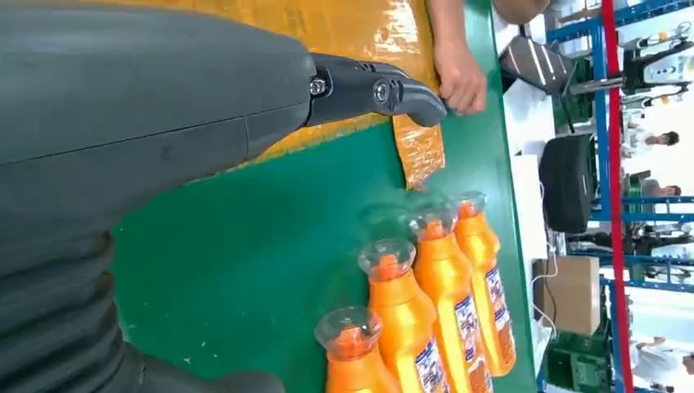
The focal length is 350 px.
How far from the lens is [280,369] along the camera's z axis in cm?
29.6

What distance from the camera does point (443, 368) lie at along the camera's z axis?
430 millimetres

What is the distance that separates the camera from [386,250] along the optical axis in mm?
373

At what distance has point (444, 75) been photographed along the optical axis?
48.1 centimetres

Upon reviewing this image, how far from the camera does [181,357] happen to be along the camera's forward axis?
0.236m

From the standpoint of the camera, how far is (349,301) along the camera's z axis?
1.188 feet

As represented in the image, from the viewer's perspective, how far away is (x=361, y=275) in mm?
377

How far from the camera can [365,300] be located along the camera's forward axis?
0.381m
